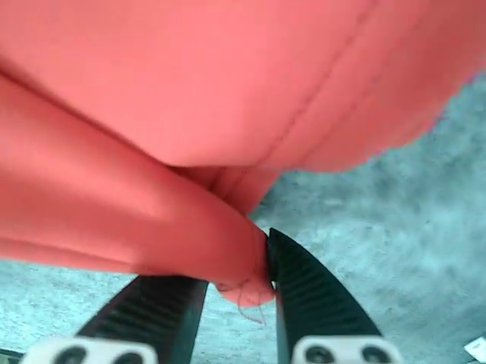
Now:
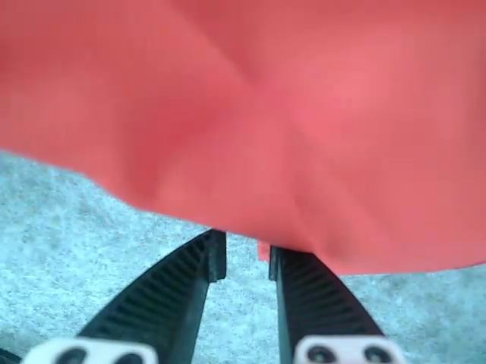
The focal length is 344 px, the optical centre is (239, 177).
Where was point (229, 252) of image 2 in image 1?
hidden
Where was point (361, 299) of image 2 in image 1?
hidden
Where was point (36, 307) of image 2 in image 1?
hidden
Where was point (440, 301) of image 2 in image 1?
[393, 292]
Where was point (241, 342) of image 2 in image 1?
[237, 340]
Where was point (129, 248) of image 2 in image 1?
[105, 298]
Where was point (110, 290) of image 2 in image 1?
hidden
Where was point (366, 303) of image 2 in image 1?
hidden
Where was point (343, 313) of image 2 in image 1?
on the gripper
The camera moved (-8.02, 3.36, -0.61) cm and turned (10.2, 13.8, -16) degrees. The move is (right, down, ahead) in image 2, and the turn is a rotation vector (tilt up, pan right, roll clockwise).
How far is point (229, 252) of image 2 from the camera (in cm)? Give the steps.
In image 1: hidden, so can't triangulate
Estimated depth: about 15.2 cm
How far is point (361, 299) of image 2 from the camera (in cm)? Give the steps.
In image 1: hidden, so can't triangulate
Estimated depth: about 16.0 cm
